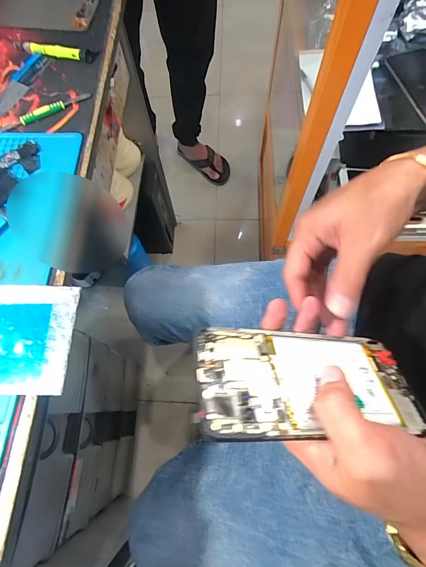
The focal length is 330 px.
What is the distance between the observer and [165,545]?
444 millimetres

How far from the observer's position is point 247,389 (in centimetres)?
19.9

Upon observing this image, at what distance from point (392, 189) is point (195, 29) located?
75.8 centimetres

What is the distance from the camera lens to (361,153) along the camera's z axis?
0.747 m

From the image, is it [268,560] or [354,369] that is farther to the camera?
[268,560]

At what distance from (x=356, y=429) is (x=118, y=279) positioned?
98.8 cm

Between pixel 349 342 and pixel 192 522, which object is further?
pixel 192 522

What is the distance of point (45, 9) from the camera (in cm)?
43.0

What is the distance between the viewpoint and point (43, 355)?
0.276 meters

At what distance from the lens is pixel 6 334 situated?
0.281 meters

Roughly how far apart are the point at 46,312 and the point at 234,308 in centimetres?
24.7

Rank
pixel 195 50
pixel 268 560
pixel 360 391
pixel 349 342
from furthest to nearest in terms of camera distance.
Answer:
pixel 195 50, pixel 268 560, pixel 349 342, pixel 360 391

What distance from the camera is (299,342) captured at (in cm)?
23.6

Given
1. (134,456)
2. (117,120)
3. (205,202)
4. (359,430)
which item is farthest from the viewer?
(205,202)

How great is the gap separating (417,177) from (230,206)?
3.046 feet

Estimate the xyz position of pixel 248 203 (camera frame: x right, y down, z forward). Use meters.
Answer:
(0.126, -0.287, 1.161)

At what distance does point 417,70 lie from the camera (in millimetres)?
524

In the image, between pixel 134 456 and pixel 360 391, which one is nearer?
pixel 360 391

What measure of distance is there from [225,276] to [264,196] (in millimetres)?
764

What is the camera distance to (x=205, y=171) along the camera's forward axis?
45.85 inches

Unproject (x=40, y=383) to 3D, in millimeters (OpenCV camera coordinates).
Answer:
(-144, 83, 268)

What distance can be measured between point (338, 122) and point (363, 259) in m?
0.284

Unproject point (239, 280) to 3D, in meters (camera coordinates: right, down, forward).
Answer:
(0.037, -0.006, 0.464)
